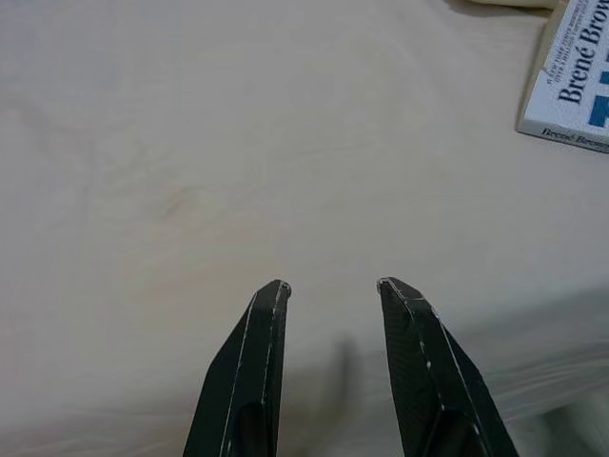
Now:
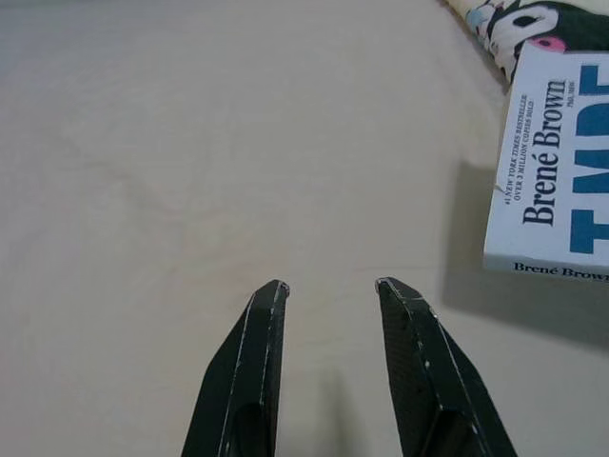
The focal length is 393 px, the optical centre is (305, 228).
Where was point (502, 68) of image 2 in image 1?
out of view
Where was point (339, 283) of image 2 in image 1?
[263, 173]
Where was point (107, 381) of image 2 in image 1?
[28, 304]
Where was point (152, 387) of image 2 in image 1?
[79, 301]
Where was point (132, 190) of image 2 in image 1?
[28, 118]
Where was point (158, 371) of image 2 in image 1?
[83, 286]
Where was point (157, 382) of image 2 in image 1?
[84, 296]
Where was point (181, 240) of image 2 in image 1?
[91, 159]
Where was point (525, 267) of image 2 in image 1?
moved
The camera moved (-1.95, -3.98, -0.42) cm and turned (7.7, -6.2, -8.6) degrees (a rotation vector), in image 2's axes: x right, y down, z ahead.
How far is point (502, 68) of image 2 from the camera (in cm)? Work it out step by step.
Same point in image 1: out of view, so can't triangulate
Depth ≈ 42.9 cm
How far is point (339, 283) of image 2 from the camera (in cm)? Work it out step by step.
Same point in image 1: (263, 173)
Lens distortion: small
With the camera's turn undone = (263, 173) rotated by (-7.7, 6.2, 8.6) degrees = (310, 224)
Shift in y = 224 − 283 = -59 px
Pixels from centre = 224 − 228 = -4 px
Depth = (focal length × move down − pixels from centre × move ahead) ÷ shift = (393 × (-3.98) − (-4) × (-0.42)) ÷ (-59) = (-1564.14 − 1.68) ÷ (-59) = -1565.82 ÷ (-59) = 26.5 cm
